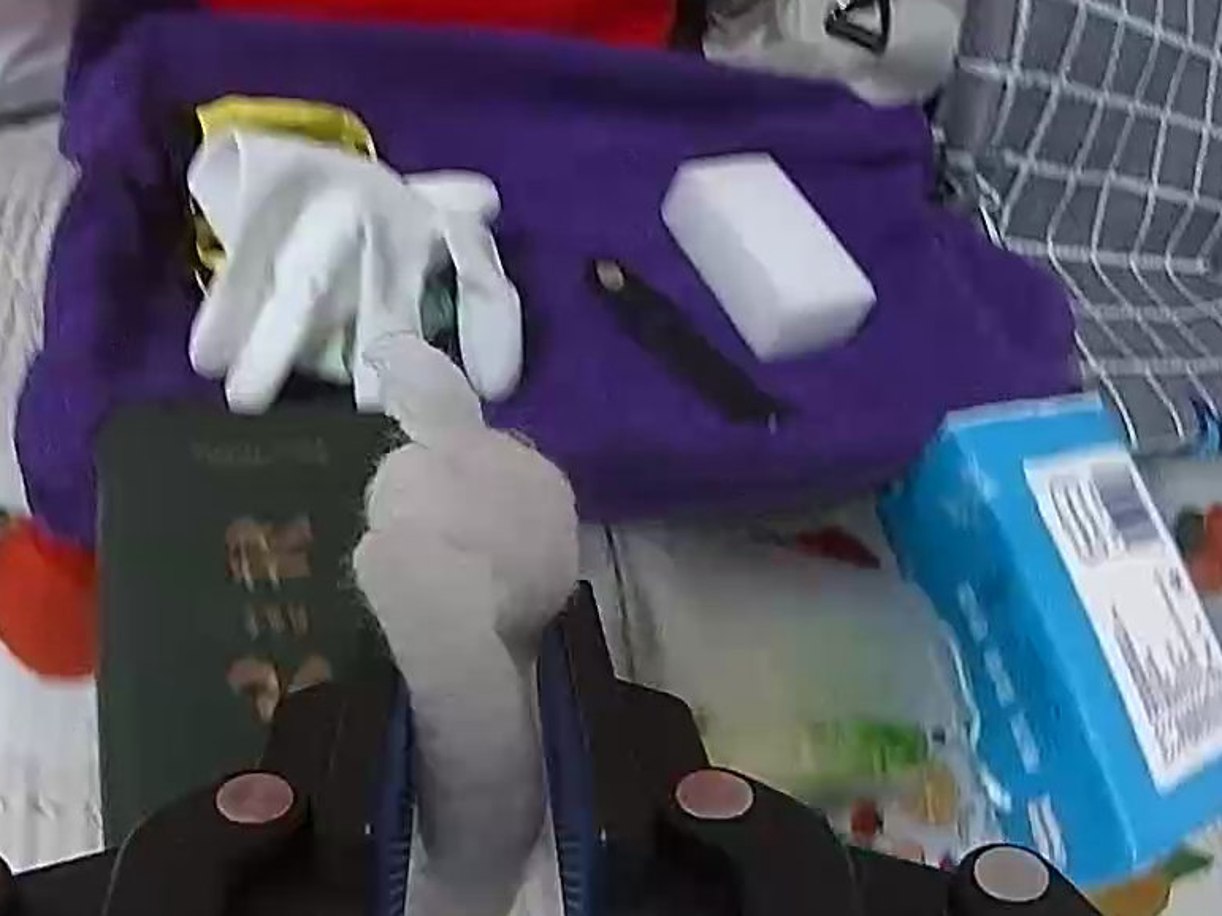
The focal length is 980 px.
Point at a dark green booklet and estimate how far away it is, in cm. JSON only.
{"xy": [240, 610], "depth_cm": 19.8}
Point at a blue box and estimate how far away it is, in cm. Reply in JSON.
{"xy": [1080, 626], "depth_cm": 24.4}
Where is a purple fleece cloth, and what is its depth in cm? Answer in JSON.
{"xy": [557, 151], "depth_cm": 41.0}
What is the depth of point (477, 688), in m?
0.109
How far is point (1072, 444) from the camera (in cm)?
28.8
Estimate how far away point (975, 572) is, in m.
0.276
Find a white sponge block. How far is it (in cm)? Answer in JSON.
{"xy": [771, 254], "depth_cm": 34.8}
